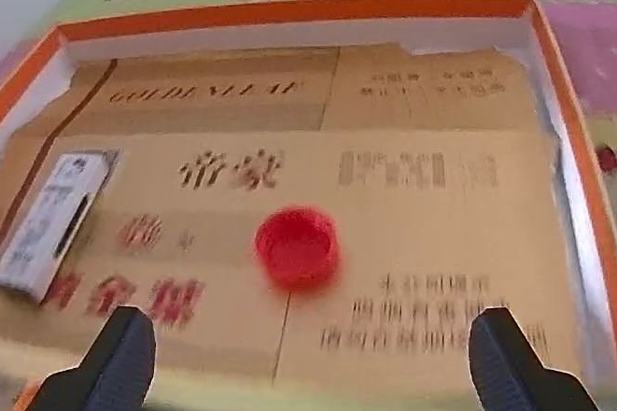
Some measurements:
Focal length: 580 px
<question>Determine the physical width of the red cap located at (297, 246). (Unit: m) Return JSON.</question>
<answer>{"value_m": 0.031}</answer>
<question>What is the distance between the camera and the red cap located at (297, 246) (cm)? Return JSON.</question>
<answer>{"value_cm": 21.8}</answer>
